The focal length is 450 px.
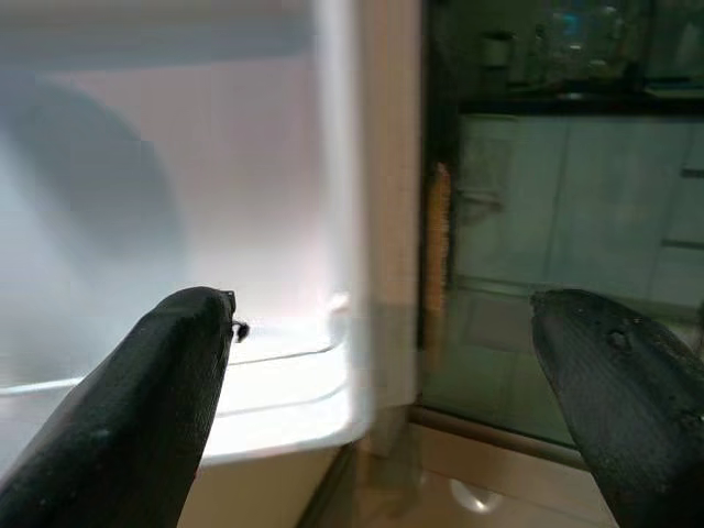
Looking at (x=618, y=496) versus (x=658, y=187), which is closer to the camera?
(x=618, y=496)

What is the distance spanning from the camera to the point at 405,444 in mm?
973

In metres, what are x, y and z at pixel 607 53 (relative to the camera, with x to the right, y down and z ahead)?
(0.491, -0.390, 0.854)

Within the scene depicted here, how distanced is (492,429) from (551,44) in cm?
79.1

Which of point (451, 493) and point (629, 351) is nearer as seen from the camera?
point (629, 351)

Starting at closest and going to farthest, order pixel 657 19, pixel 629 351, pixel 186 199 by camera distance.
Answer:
1. pixel 629 351
2. pixel 186 199
3. pixel 657 19

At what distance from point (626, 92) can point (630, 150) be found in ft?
0.358

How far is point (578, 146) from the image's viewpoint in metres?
0.904

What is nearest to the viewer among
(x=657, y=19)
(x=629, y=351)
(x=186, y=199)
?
(x=629, y=351)

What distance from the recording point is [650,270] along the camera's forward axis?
3.100 ft

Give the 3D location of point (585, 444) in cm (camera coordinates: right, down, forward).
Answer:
(4.2, 3.4, 8.0)

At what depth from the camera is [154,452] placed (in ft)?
0.210

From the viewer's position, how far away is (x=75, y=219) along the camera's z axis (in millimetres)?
219

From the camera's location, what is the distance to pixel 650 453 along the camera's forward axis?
0.065m

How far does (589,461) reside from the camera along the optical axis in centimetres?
8.0

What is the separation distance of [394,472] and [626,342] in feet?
3.112

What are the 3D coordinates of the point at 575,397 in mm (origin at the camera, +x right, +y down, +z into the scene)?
(41, 26, 81)

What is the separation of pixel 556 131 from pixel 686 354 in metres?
0.954

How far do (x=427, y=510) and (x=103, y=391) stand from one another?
0.935 m

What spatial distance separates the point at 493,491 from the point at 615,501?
941 mm

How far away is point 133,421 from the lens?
0.060 m

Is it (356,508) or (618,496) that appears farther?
(356,508)

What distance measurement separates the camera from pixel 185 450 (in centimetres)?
7.4
